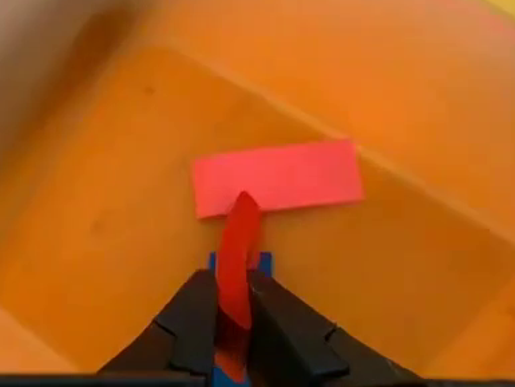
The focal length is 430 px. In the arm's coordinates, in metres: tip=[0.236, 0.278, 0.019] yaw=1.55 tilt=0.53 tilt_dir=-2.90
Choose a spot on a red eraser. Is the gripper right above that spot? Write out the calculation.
Red eraser: at (229, 283)
Going straight down, the gripper lands at: (239, 292)
Gap right in the image ≈ 0.000 m
Gap up in the image ≈ 0.002 m
Image right, in the arm's axes = (cos(yaw), sin(yaw)) = (cos(1.55), sin(1.55)) = (0.021, 1.000)
Image up, in the arm's axes = (-sin(yaw), cos(yaw)) = (-1.000, 0.021)
Move = gap right * image right + gap up * image up = 0.000 * (0.021, 1.000) + 0.002 * (-1.000, 0.021) = (-0.002, 0.000) m
New position = tip + move = (0.236, 0.278) + (-0.002, 0.000) = (0.234, 0.278) m
Length of the move = sqrt((-0.002)^2 + 0.000^2) = 0.002 m
Lined up (within 0.02 m)? 0.002 < 0.02, so yes
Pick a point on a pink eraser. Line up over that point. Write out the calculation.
Pink eraser: at (277, 180)
Going straight down, the gripper lands at: (239, 292)
Gap right in the image ≈ 0.012 m
Gap up in the image ≈ 0.034 m
Image right, in the arm's axes = (cos(yaw), sin(yaw)) = (cos(1.55), sin(1.55)) = (0.021, 1.000)
Image up, in the arm's axes = (-sin(yaw), cos(yaw)) = (-1.000, 0.021)
Move = gap right * image right + gap up * image up = 0.012 * (0.021, 1.000) + 0.034 * (-1.000, 0.021) = (-0.034, 0.013) m
New position = tip + move = (0.236, 0.278) + (-0.034, 0.013) = (0.202, 0.291) m
Length of the move = sqrt((-0.034)^2 + 0.013^2) = 0.036 m
Lined up to begin with (within 0.02 m)? 0.036 >= 0.02, so no
